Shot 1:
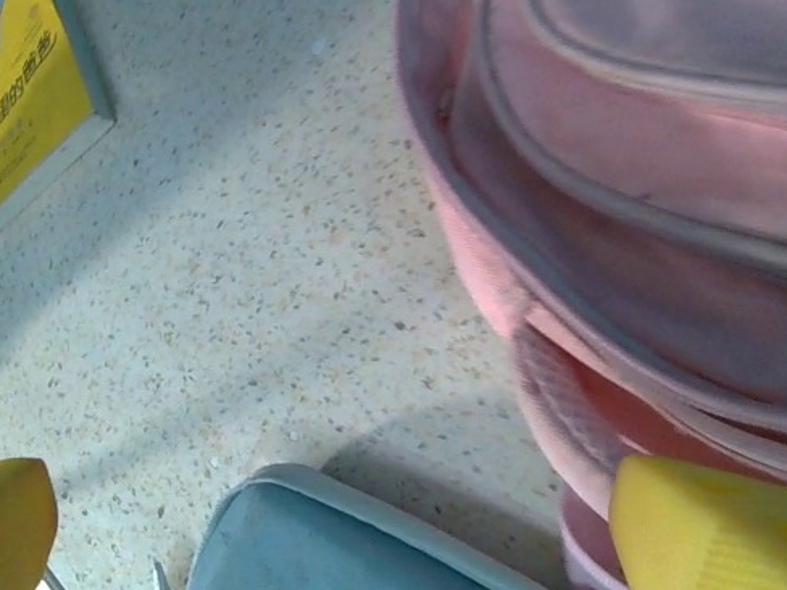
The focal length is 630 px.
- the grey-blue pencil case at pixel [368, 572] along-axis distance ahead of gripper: 67 millimeters
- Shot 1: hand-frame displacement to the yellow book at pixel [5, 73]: 201 millimeters left, 1 millimeter up, 334 millimeters forward
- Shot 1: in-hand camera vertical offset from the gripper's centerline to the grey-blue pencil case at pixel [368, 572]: 107 millimeters down
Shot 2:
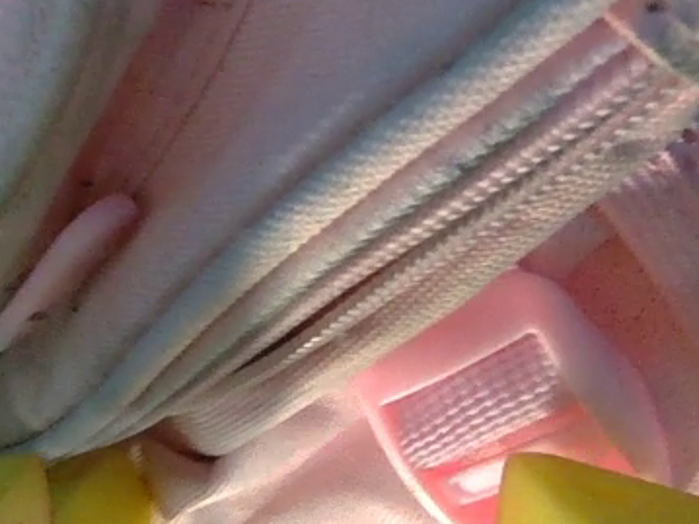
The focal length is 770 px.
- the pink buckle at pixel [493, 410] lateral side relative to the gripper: right
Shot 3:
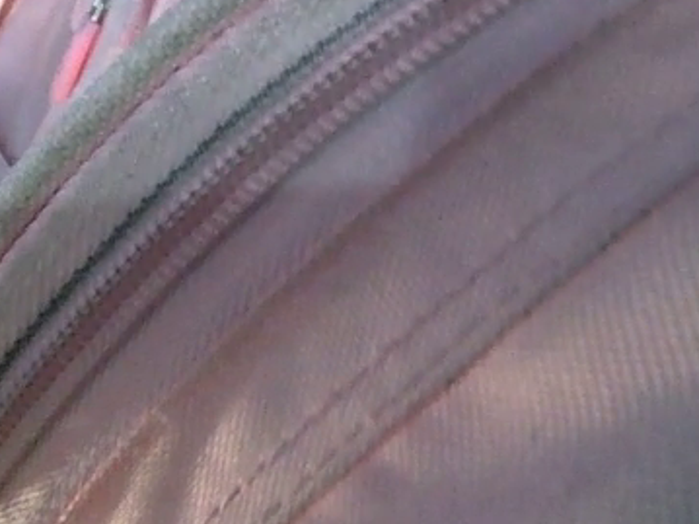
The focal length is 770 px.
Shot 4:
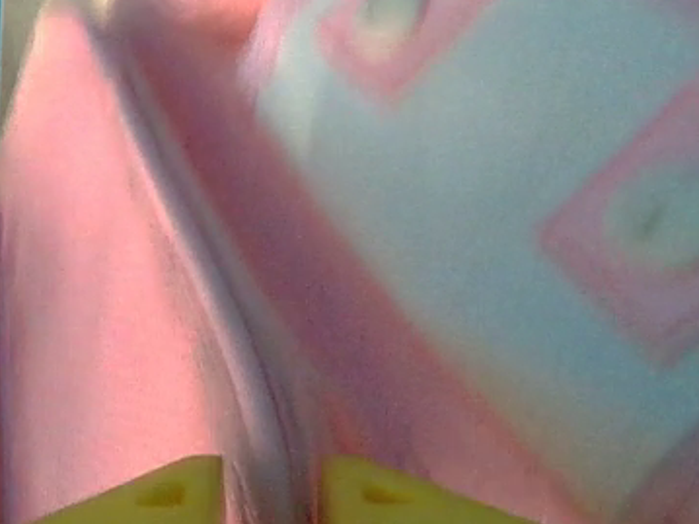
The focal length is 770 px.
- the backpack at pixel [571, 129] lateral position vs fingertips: 39 millimeters right
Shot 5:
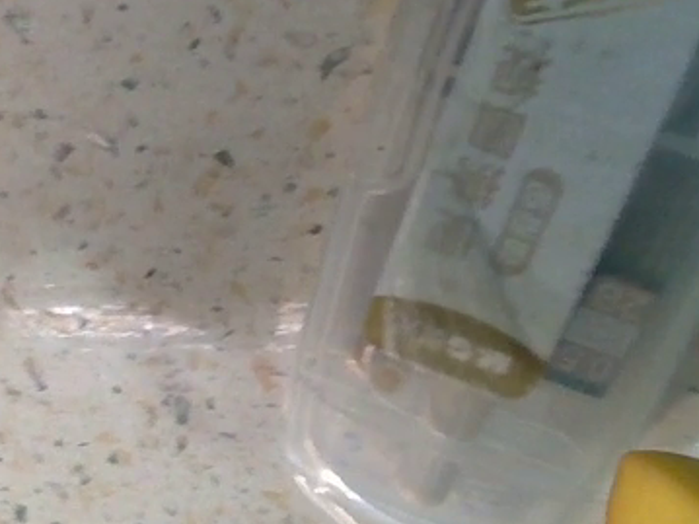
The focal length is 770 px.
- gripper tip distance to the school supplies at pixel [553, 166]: 51 millimeters
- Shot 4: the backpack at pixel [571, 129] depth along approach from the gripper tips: 27 millimeters
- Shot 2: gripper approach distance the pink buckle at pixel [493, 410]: 11 millimeters
